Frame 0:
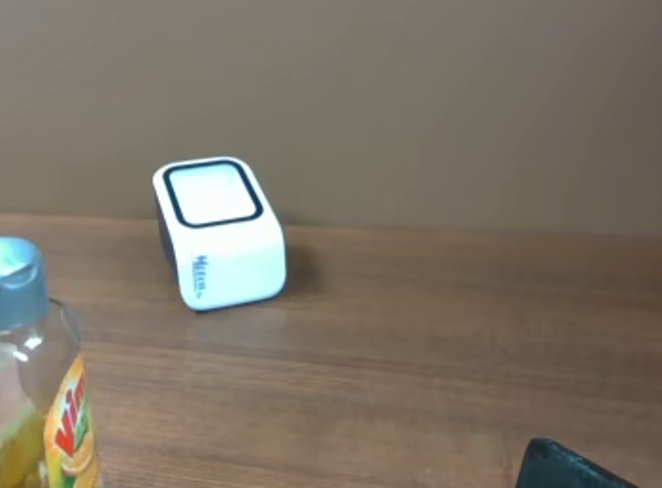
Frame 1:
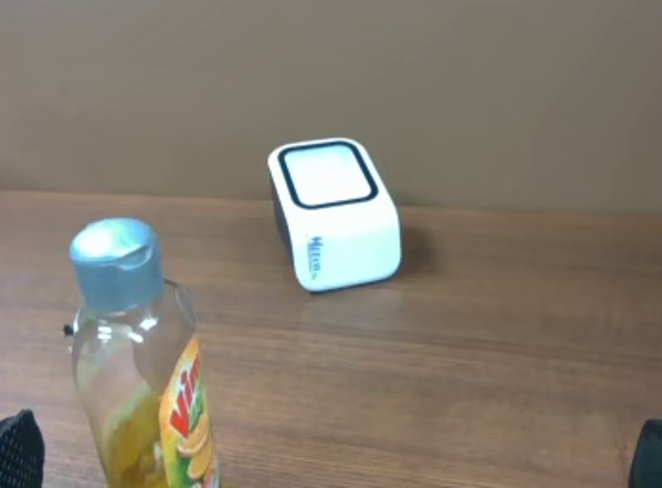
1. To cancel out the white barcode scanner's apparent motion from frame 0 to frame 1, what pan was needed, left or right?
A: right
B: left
A
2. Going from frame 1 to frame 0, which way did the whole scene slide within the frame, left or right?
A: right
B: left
B
